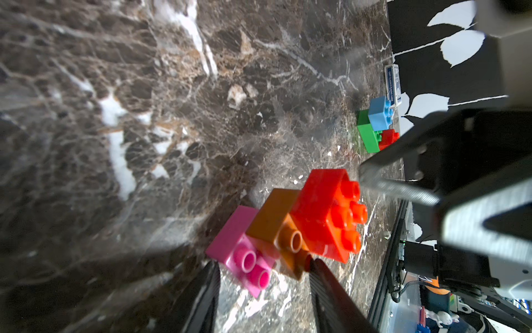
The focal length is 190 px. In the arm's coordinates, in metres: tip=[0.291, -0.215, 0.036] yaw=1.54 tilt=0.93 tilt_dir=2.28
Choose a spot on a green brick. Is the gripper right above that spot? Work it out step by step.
Green brick: at (372, 138)
Going straight down, the gripper lands at: (261, 267)
Error right in the image ≈ 0.259 m
Error up in the image ≈ 0.105 m
Image right, in the arm's axes = (cos(yaw), sin(yaw)) = (cos(1.54), sin(1.54)) = (0.031, 1.000)
Image up, in the arm's axes = (-sin(yaw), cos(yaw)) = (-1.000, 0.031)
Move = error right · image right + error up · image up = 0.259 · (0.031, 1.000) + 0.105 · (-1.000, 0.031) = (-0.097, 0.262) m
New position = tip + move = (0.291, -0.215) + (-0.097, 0.262) = (0.194, 0.047) m
Length of the move = √((-0.097)² + 0.262²) = 0.279 m
Lined up (within 0.02 m)? 0.279 ≥ 0.02, so no
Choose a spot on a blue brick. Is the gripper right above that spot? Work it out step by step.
Blue brick: at (381, 112)
Going straight down, the gripper lands at: (261, 267)
Error right in the image ≈ 0.222 m
Error up in the image ≈ 0.129 m
Image right, in the arm's axes = (cos(yaw), sin(yaw)) = (cos(1.54), sin(1.54)) = (0.031, 1.000)
Image up, in the arm's axes = (-sin(yaw), cos(yaw)) = (-1.000, 0.031)
Move = error right · image right + error up · image up = 0.222 · (0.031, 1.000) + 0.129 · (-1.000, 0.031) = (-0.122, 0.226) m
New position = tip + move = (0.291, -0.215) + (-0.122, 0.226) = (0.169, 0.011) m
Length of the move = √((-0.122)² + 0.226²) = 0.257 m
Lined up (within 0.02 m)? 0.257 ≥ 0.02, so no
